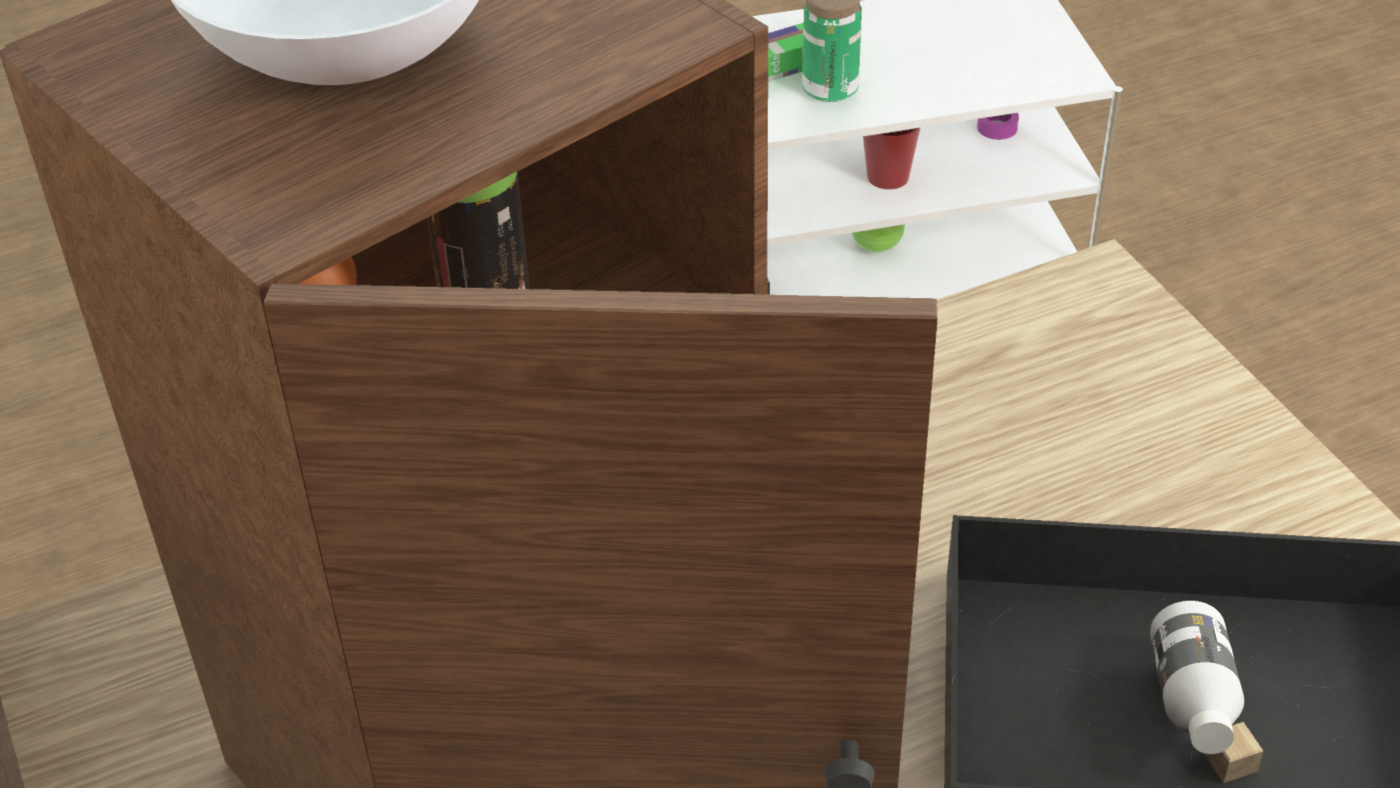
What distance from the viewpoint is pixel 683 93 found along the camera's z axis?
3.650ft

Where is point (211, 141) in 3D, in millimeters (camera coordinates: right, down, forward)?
(-245, -127, 971)

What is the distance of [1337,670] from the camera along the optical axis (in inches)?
59.49

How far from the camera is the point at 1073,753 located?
1.459 metres

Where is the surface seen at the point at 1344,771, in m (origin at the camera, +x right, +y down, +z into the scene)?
(0.480, 0.281, 1.443)

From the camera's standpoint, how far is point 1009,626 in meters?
1.550

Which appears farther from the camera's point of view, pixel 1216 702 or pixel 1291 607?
pixel 1291 607

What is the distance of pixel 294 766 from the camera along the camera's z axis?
1.298 meters

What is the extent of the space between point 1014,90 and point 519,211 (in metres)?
1.260

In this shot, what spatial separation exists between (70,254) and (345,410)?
0.943 feet

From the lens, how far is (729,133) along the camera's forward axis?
1095mm

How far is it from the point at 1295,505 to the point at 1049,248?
2.972 feet

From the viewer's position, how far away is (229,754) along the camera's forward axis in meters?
1.448

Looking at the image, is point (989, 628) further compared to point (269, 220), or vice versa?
point (989, 628)

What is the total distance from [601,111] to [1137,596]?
2.545 ft

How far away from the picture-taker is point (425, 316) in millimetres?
881

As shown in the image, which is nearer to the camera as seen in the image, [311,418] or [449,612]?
[311,418]
